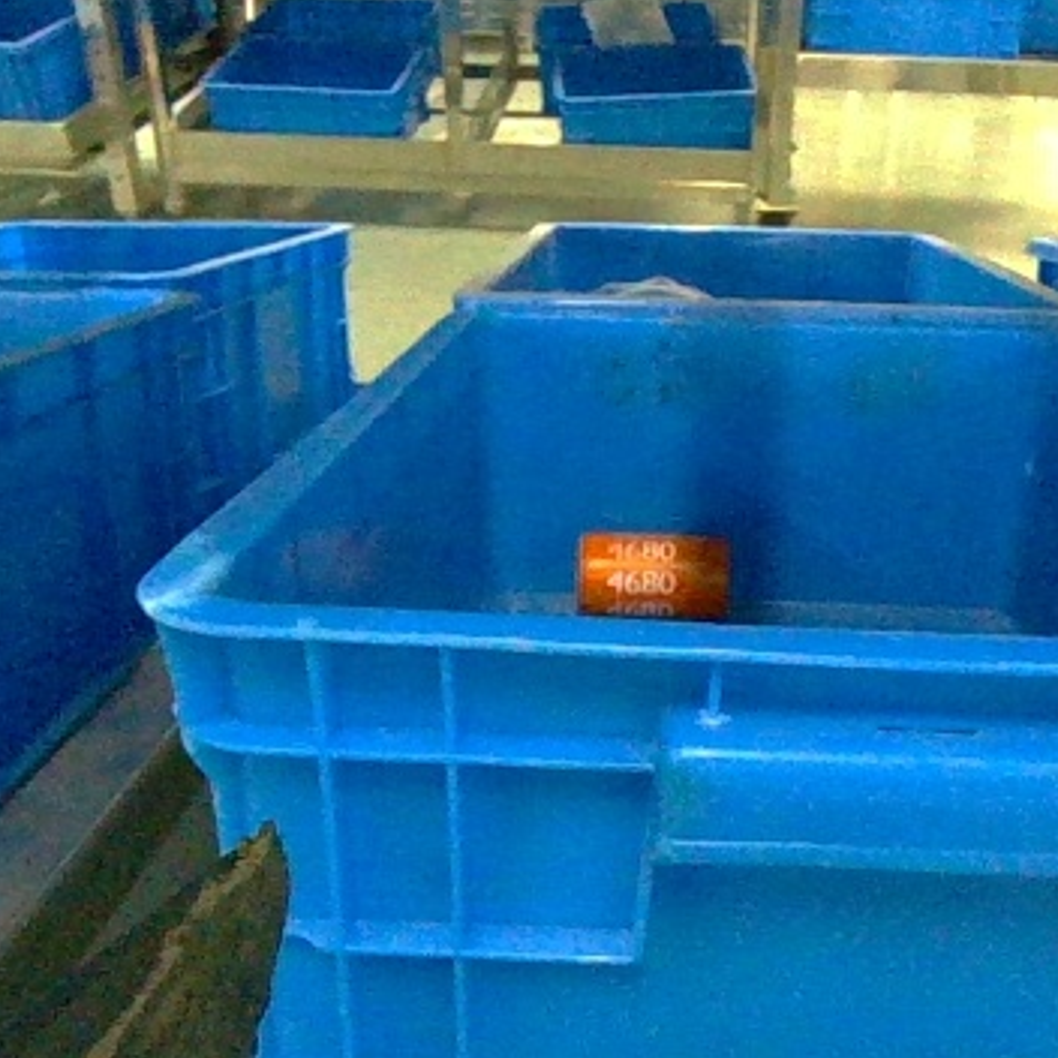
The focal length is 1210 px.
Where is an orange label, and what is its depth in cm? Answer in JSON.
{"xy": [647, 575], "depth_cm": 61.1}
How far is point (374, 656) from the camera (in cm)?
24.0
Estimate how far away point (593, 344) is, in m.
0.62
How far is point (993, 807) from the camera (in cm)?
23.5
